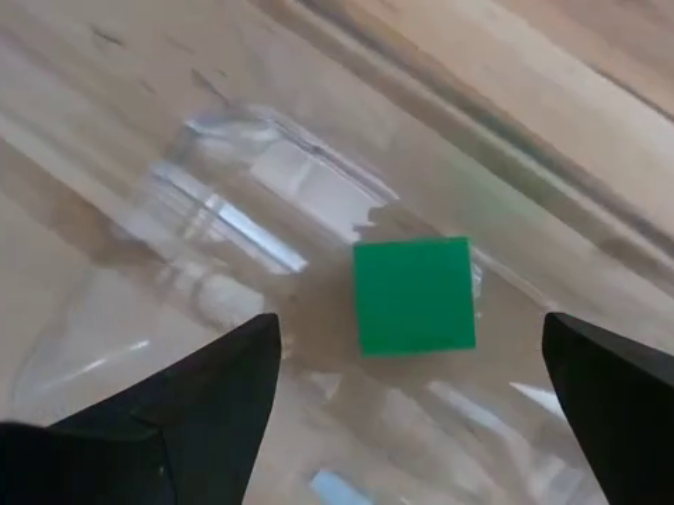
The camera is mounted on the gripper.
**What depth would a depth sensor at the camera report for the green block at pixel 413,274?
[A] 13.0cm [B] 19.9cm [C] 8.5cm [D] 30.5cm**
A

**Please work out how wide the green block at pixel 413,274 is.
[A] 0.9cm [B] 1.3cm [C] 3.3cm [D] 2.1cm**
C

